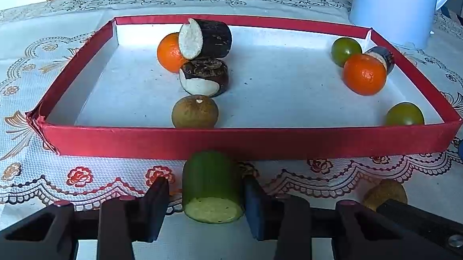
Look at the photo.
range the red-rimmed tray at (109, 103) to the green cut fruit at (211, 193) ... 5.6 inches
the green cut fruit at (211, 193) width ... 1.1 inches
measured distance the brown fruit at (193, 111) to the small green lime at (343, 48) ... 7.5 inches
